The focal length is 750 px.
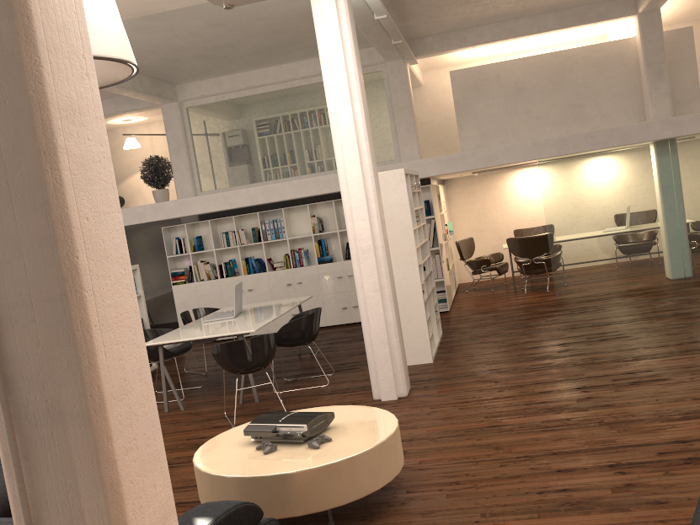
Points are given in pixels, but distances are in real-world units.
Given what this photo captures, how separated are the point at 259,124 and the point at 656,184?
308 inches

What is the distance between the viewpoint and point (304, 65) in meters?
15.0

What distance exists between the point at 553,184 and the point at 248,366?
7.65 meters

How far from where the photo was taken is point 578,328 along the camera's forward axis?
1104 cm

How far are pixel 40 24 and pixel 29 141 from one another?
371 mm

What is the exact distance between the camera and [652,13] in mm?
13661

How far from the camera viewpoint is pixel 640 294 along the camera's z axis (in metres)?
13.0

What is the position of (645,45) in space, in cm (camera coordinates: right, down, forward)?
(547, -400, 1374)

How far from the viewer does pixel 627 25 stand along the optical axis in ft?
48.6

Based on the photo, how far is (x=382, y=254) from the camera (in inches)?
339

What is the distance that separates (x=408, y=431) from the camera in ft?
24.3

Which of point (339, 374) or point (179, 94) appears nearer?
point (339, 374)

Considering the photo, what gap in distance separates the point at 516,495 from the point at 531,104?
10749 mm

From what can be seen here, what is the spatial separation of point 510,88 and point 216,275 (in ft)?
22.9

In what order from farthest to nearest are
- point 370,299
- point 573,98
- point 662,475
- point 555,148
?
1. point 573,98
2. point 555,148
3. point 370,299
4. point 662,475

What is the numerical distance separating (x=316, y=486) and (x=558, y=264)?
9.88 meters

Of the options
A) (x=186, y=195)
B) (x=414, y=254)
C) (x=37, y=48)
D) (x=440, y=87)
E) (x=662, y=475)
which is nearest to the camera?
(x=37, y=48)

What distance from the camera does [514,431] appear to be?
6879 millimetres

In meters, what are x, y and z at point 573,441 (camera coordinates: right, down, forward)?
(1.92, 1.54, 6.37)

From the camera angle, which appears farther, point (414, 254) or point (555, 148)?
point (555, 148)

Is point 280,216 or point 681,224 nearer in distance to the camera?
point 681,224

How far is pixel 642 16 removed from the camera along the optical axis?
539 inches

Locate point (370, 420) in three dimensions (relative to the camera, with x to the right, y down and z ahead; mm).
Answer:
(163, 1272, 5981)
